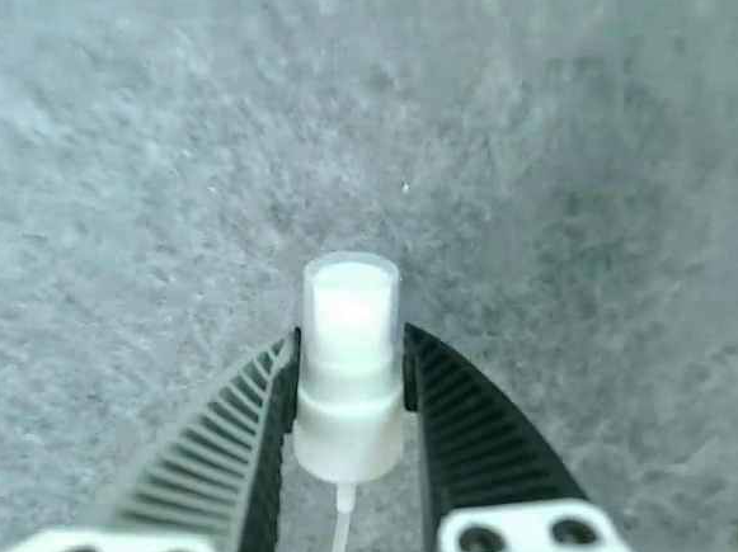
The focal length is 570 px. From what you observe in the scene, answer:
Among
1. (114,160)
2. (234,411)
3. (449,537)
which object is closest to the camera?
(449,537)

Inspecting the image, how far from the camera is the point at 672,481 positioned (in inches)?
7.94

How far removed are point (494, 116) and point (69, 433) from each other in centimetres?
16.1

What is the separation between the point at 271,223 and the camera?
0.167 m

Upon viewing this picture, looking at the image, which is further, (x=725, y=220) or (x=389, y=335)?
(x=725, y=220)

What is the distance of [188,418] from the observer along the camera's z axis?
0.327 ft

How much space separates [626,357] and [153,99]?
0.164 metres

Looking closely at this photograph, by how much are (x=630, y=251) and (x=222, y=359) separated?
0.131 meters

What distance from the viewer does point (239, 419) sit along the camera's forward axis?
10.0 centimetres

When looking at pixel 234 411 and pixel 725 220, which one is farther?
pixel 725 220

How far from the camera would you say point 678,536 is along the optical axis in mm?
208

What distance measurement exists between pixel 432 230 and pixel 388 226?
0.044 ft

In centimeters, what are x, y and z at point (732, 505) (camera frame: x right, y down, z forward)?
(13.3, 8.4, 20.6)

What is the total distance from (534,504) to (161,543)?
50 millimetres

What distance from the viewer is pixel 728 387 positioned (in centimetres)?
19.4

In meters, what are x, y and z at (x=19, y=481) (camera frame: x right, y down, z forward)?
(-0.111, 0.066, 0.184)

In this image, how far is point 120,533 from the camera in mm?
75

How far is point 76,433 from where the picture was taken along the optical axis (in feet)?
0.594

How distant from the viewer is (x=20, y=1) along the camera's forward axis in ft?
0.485

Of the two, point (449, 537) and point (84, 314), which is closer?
point (449, 537)

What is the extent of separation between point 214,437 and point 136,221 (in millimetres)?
91

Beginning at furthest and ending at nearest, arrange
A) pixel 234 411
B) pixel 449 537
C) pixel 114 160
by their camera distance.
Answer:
pixel 114 160
pixel 234 411
pixel 449 537

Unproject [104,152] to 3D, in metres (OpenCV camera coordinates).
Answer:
(-0.072, -0.034, 0.159)
